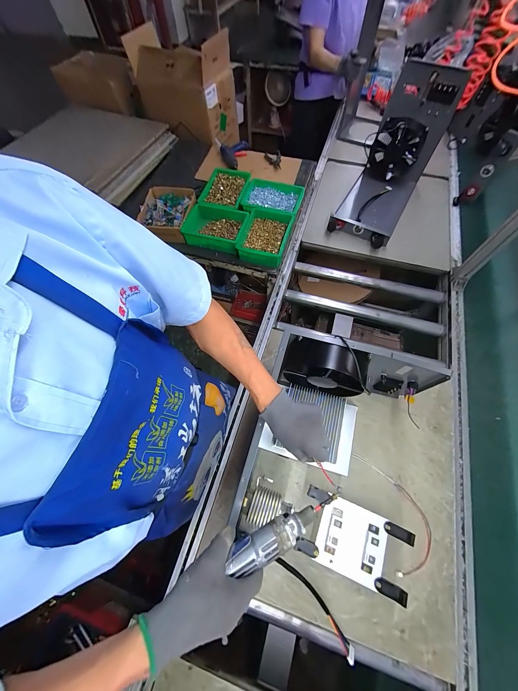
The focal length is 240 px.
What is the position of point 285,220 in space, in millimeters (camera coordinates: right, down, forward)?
(110, -512, 1000)

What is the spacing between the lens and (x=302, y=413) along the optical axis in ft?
1.39

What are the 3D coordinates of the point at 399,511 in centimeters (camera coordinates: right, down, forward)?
(36.3, 42.9, 63.2)

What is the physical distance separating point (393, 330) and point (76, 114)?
79.83 inches

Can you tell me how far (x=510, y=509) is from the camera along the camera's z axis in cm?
60.5

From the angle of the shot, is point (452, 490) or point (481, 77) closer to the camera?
point (452, 490)

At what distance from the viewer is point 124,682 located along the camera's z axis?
0.24m

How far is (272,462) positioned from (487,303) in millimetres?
937

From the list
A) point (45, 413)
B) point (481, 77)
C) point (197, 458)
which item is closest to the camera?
point (45, 413)

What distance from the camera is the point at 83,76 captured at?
1298mm

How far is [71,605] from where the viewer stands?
0.77 metres

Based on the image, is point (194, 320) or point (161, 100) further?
point (161, 100)

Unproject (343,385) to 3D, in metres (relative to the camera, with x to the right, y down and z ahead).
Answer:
(0.216, 0.103, 0.625)

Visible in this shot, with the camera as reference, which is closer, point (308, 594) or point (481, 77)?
point (308, 594)

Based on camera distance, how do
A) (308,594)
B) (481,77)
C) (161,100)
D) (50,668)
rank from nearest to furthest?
(50,668), (308,594), (481,77), (161,100)

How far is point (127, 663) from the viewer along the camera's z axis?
0.806ft

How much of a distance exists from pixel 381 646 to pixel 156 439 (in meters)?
0.70

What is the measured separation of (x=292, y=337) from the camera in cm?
60.5

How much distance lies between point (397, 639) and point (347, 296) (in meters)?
1.10

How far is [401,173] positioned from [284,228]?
2.086 ft

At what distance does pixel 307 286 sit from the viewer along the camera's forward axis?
122.5 cm

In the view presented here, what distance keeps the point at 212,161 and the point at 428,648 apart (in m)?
1.95

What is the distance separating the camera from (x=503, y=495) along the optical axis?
2.046 feet
